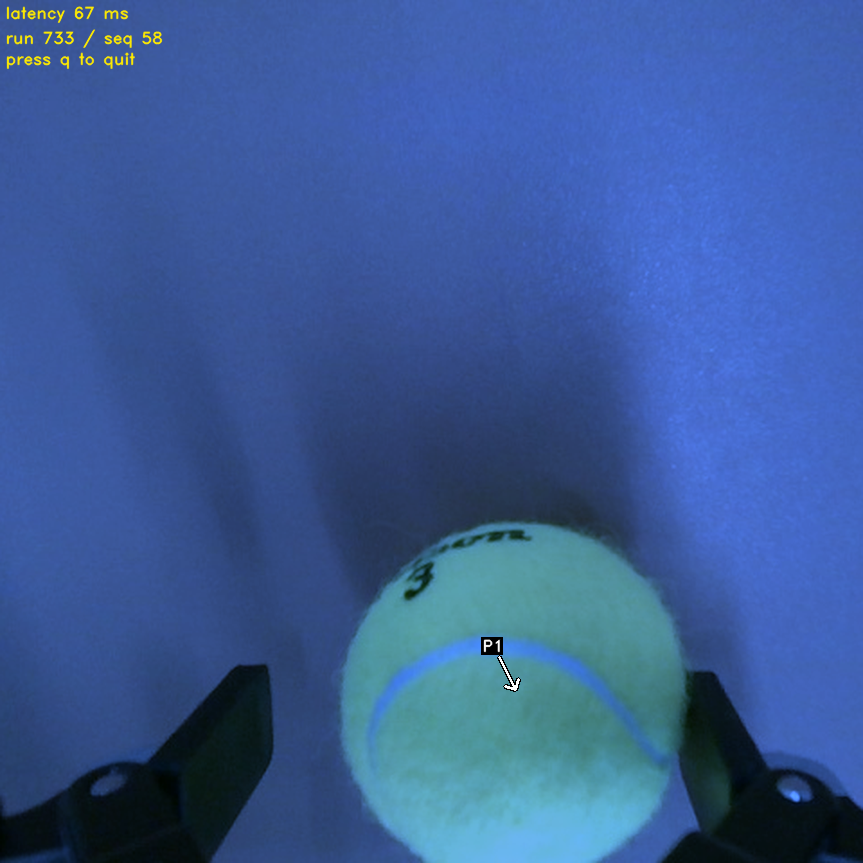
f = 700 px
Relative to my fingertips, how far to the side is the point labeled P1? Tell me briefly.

Estimate: 0.008 m right.

